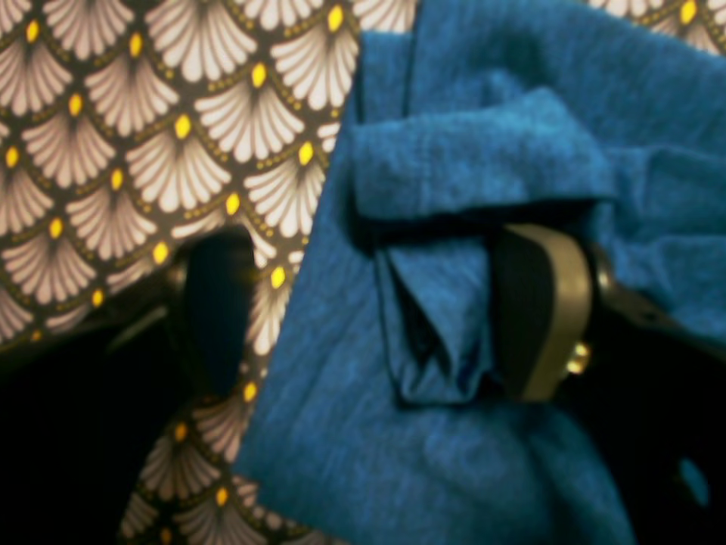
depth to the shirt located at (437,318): 9.9 centimeters
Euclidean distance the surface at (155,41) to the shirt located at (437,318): 12.1 centimeters
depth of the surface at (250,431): 11.4 centimeters
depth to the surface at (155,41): 13.0 centimeters
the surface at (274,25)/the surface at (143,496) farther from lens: the surface at (143,496)
